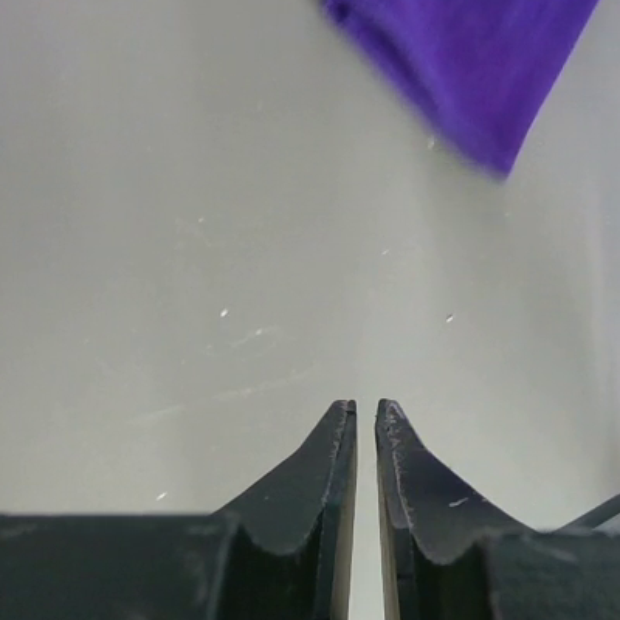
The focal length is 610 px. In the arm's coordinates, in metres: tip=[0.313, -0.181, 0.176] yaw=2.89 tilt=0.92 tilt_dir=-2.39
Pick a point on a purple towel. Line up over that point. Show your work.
Purple towel: pixel (471, 41)
Where the gripper would land: (168, 341)
Offset right in the picture ≈ 0.168 m
Offset up in the picture ≈ 0.157 m
Picture right, in the arm's axes = (cos(yaw), sin(yaw)) = (cos(2.89), sin(2.89)) = (-0.969, 0.249)
Picture up, in the arm's axes = (-sin(yaw), cos(yaw)) = (-0.249, -0.969)
Move = offset right · picture right + offset up · picture up = 0.168 · (-0.969, 0.249) + 0.157 · (-0.249, -0.969) = (-0.202, -0.110) m
New position = tip + move = (0.313, -0.181) + (-0.202, -0.110) = (0.111, -0.291) m
Length of the move = √((-0.202)² + (-0.110)²) = 0.230 m
Already lined up (within 0.02 m)? 0.230 ≥ 0.02, so no
